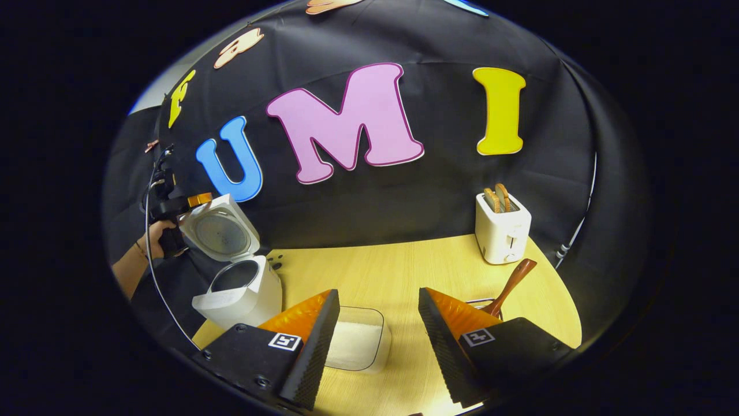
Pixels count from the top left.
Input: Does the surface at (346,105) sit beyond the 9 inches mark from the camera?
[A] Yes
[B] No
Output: A
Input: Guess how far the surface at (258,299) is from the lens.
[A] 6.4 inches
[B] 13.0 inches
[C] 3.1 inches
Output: B
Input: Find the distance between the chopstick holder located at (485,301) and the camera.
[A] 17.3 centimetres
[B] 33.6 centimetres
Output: B
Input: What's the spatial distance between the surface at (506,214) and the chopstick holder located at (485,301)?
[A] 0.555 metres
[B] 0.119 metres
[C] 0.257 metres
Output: C
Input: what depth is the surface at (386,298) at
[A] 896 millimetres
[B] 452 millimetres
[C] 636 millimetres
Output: B
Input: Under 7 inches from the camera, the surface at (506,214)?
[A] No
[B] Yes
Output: A
